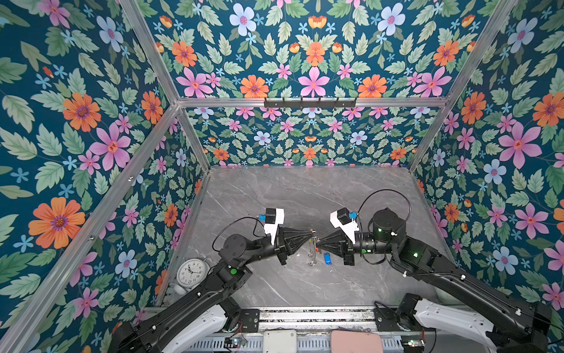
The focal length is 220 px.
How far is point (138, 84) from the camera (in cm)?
75.7
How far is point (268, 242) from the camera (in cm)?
57.4
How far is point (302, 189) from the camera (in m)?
1.133
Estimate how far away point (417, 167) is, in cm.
123.4
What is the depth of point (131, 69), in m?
0.726
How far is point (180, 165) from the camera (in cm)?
102.9
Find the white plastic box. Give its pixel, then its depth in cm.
(272, 339), 70.5 cm
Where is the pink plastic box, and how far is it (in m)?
(339, 339), 0.702 m
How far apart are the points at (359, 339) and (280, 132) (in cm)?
91.6
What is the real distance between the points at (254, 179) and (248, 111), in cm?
35.5
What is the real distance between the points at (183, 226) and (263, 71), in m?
0.797
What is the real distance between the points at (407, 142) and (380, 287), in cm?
74.6
